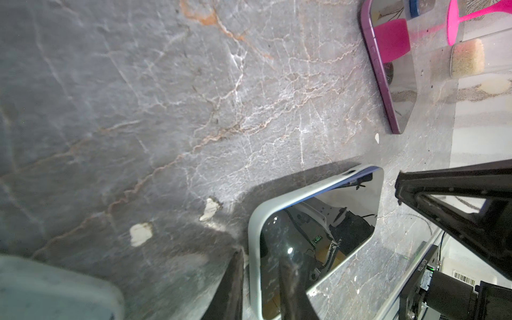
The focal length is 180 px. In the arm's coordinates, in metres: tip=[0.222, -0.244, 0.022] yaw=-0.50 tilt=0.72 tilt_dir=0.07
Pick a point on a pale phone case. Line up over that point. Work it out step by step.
Pale phone case: at (253, 235)
Spot straight below the gripper: (257, 258)
Gap right in the image ~ -0.002 m
Gap up in the image ~ 0.012 m
Image right, in the arm's axes = (cos(yaw), sin(yaw)) = (cos(-0.50), sin(-0.50)) = (0.878, -0.479)
Image up, in the arm's axes = (-sin(yaw), cos(yaw)) = (0.479, 0.878)
Move = gap right * image right + gap up * image up = -0.002 * (0.878, -0.479) + 0.012 * (0.479, 0.878) = (0.004, 0.011) m
New position = tip + move = (0.222, -0.244) + (0.004, 0.011) = (0.226, -0.233) m
Distance to move = sqrt(0.004**2 + 0.011**2) = 0.012 m
Lined up to begin with (within 0.02 m)? 0.012 < 0.02, so yes
